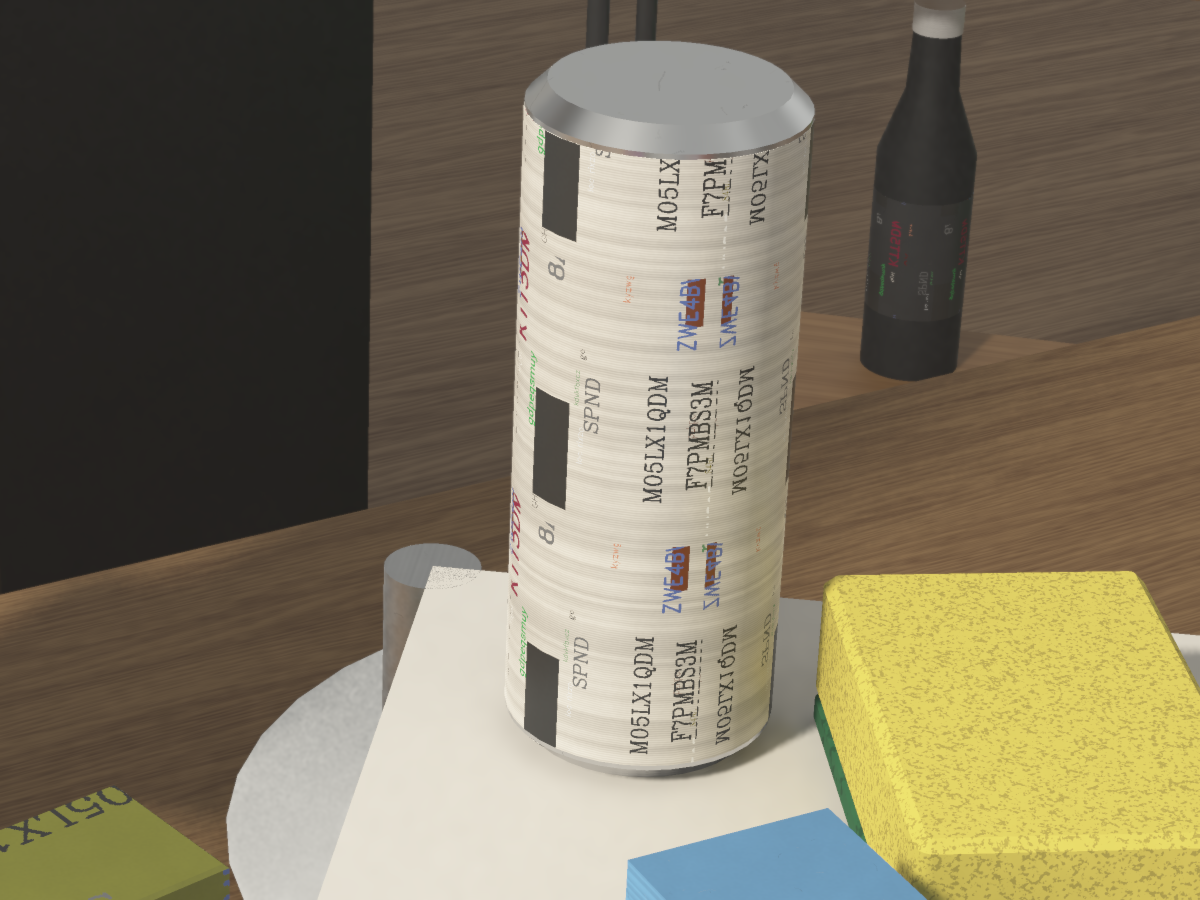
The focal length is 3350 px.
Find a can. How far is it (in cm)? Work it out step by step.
Position in the image: (653, 401)
Endpoints: (620, 775), (674, 41)
Apparent size = √((674 - 620)² + (775 - 41)²) = 736 px
True size ≈ 14.0 cm
Depth = focal length · true size / apparent size = 3350 · 14.0 / 736 = 63.7 cm
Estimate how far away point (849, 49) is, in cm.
436.2
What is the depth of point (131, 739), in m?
1.03
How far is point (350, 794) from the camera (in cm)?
98.3
